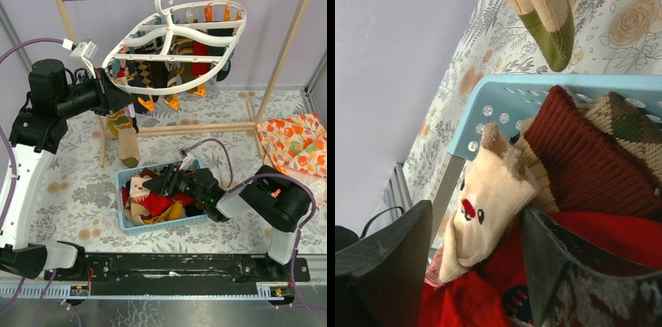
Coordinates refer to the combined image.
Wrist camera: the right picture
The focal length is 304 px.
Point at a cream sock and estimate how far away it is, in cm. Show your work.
Position in the image: (486, 189)
Endpoints: (458, 277), (516, 148)
Apparent size = √((516 − 458)² + (277 − 148)²) = 141 px
Physical size ≈ 7.0 cm
Distance = focal length × physical size ÷ apparent size = 304 × 7.0 ÷ 141 = 15.1 cm
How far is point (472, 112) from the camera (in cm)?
23.0
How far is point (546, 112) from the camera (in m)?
0.145
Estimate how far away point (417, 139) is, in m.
0.606
